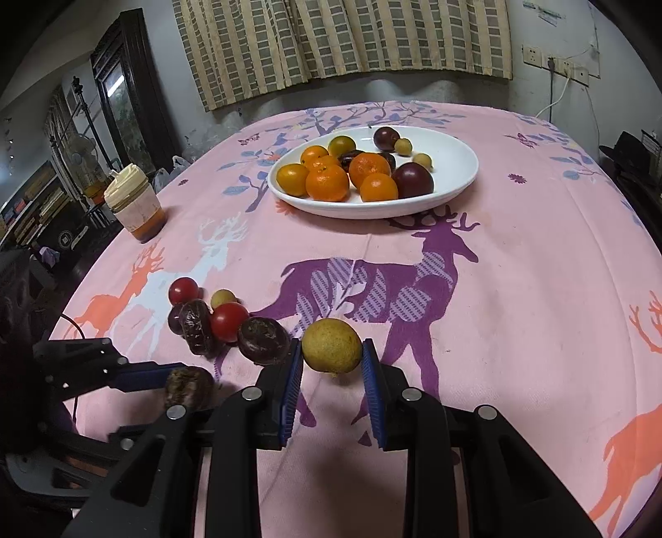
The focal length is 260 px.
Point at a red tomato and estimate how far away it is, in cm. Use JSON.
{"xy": [228, 316], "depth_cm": 16.5}
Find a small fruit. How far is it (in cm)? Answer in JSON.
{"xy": [329, 344], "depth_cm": 10.9}
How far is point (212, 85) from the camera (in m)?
0.891
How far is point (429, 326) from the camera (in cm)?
15.5
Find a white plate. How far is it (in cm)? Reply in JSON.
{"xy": [454, 159], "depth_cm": 26.7}
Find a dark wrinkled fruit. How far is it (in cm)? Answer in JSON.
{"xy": [263, 339], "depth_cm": 15.2}
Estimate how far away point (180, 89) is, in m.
0.969
